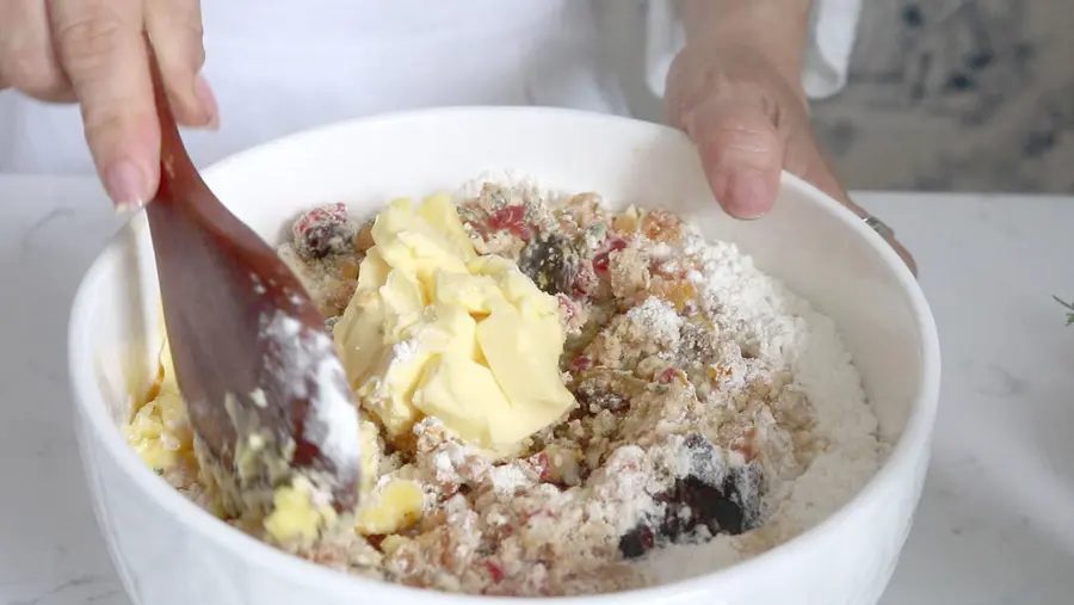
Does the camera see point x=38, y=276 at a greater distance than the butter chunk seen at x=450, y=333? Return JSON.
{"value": true}
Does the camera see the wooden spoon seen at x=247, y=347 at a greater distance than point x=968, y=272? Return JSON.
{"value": false}
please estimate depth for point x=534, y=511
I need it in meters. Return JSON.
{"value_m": 0.460}
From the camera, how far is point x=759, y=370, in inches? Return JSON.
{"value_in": 20.6}
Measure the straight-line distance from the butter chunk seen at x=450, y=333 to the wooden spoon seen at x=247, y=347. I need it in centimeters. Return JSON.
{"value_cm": 6.8}
